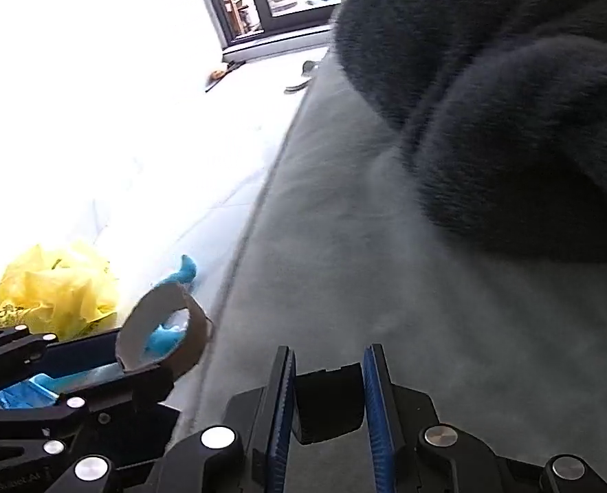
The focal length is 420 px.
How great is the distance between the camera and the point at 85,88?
1190 mm

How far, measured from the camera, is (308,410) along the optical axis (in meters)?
0.12

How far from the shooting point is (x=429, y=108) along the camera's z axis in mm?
242

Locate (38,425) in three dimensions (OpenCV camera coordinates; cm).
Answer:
(-9.9, 6.5, 12.4)

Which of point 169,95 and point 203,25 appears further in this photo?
point 203,25

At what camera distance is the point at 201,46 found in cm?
187.7

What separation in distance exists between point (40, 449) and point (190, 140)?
1.52m

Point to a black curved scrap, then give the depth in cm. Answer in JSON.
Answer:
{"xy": [328, 401], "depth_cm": 11.6}

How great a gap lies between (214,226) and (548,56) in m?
1.00

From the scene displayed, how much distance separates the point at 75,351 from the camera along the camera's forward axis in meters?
0.19

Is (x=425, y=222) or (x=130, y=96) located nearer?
(x=425, y=222)

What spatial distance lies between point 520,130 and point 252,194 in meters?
1.01

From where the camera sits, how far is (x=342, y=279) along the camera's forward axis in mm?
247

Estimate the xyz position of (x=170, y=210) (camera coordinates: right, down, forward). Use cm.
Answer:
(-39.4, -10.7, 121.2)

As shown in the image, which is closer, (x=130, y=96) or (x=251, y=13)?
(x=130, y=96)

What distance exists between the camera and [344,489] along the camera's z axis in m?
0.16

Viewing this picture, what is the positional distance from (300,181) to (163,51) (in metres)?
1.58

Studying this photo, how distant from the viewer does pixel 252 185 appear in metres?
1.17
